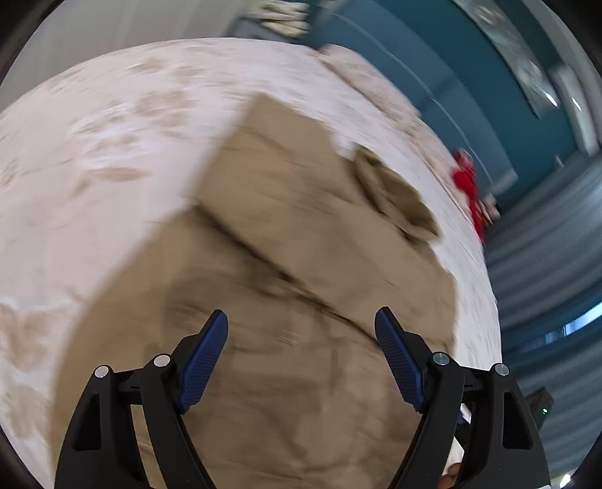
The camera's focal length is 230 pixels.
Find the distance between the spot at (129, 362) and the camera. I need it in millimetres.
116mm.
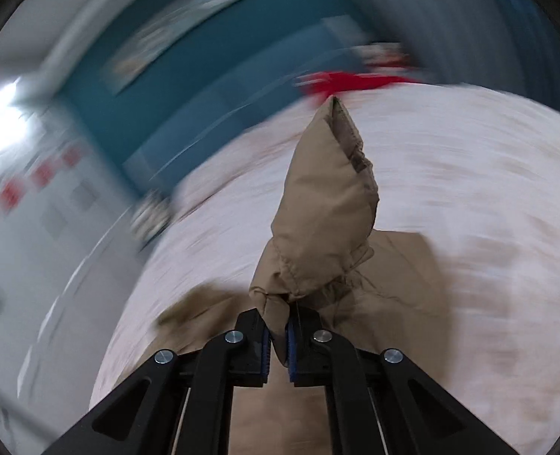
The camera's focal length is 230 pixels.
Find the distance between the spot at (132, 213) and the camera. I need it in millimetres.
1839mm.
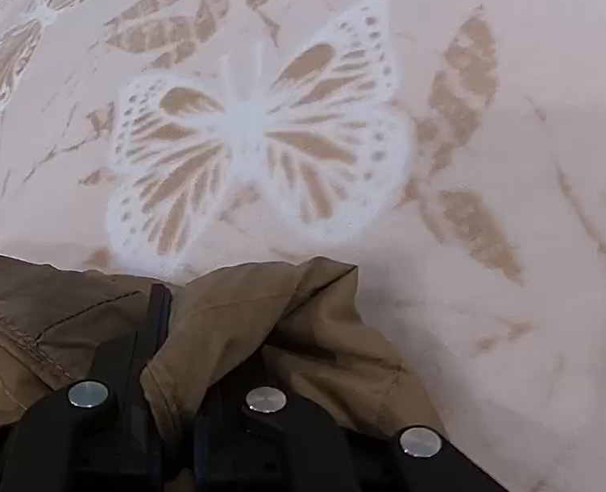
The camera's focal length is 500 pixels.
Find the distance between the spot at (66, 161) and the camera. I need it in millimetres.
173mm.
